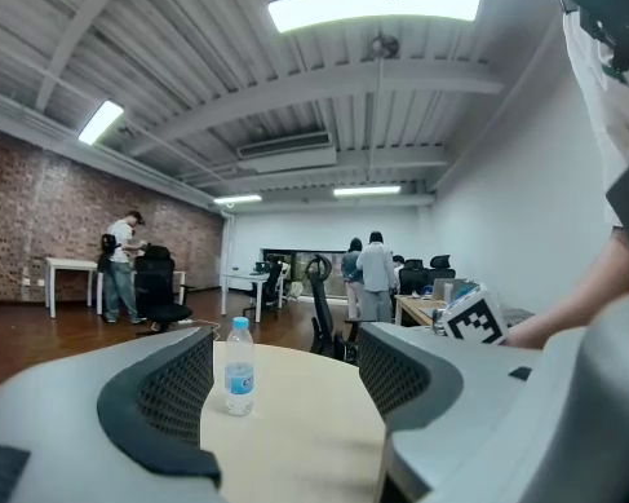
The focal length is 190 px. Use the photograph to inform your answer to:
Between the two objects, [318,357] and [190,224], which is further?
[190,224]

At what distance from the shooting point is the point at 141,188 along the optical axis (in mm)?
3021

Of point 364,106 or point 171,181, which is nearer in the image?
point 364,106

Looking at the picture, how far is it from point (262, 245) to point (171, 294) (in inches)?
154.26

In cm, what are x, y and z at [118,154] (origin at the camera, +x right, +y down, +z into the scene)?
(-324.8, -156.4, 203.5)

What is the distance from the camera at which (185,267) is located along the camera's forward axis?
4.509 metres

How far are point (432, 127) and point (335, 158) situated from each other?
1.623 meters

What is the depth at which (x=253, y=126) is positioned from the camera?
2.461 metres

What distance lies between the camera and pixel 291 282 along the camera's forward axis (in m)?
5.747

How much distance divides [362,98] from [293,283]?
4.818 metres

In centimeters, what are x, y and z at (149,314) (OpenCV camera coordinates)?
(-165.1, 70.1, 155.1)

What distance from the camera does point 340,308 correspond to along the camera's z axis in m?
4.952

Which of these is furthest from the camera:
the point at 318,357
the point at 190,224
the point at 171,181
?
the point at 190,224

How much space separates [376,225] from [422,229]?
3.938 feet

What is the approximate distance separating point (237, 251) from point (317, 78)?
18.026ft

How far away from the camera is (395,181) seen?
15.387ft

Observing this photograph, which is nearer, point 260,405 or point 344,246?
point 260,405

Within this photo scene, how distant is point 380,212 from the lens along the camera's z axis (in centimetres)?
518.0

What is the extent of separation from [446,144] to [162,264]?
478.3cm

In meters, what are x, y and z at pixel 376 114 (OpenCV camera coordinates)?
(0.777, -1.581, 1.953)

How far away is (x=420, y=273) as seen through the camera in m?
2.863

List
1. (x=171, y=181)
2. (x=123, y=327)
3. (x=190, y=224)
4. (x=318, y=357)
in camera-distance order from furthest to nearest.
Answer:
1. (x=190, y=224)
2. (x=171, y=181)
3. (x=123, y=327)
4. (x=318, y=357)

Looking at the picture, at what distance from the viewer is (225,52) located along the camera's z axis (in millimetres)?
1197
